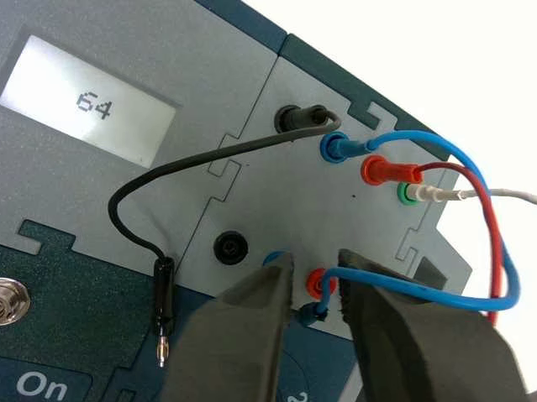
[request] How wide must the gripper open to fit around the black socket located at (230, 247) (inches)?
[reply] 0.5 inches
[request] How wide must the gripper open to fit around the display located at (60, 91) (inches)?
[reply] 1.0 inches
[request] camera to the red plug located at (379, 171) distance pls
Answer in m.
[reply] 0.157 meters
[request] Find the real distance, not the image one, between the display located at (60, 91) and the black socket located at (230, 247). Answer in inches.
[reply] 3.2 inches
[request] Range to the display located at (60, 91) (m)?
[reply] 0.119 meters
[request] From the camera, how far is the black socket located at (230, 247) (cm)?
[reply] 14.6 centimeters
